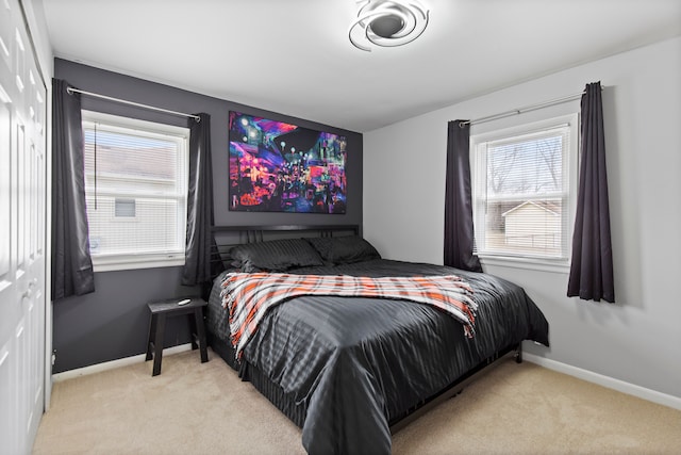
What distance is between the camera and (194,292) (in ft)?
10.1

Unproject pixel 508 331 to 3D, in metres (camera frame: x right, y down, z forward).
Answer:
(1.22, 0.76, 2.40)

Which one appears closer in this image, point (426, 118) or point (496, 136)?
point (496, 136)

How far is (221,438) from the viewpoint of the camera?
1801mm

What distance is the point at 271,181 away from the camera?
11.7 ft

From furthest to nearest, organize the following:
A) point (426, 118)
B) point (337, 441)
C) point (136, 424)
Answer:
point (426, 118) → point (136, 424) → point (337, 441)

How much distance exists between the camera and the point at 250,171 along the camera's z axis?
11.2 ft

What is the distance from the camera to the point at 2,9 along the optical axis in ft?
3.41

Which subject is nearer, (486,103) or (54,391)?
(54,391)

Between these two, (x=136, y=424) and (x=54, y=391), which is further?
(x=54, y=391)

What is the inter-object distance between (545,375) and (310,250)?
229 centimetres

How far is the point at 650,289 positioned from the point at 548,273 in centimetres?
63

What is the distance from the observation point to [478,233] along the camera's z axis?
10.6 feet

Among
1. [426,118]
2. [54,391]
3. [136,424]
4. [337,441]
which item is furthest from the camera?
[426,118]

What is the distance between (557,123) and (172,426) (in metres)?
3.46

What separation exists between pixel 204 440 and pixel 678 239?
315cm

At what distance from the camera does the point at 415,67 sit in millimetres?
2566

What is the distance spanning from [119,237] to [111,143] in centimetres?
77

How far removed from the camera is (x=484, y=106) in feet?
10.3

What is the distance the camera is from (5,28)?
3.52 ft

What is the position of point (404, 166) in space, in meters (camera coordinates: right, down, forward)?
(0.76, -0.71, 3.89)

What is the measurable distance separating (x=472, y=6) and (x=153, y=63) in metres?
2.26

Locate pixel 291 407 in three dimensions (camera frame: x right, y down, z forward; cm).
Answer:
(-28, 103, 188)
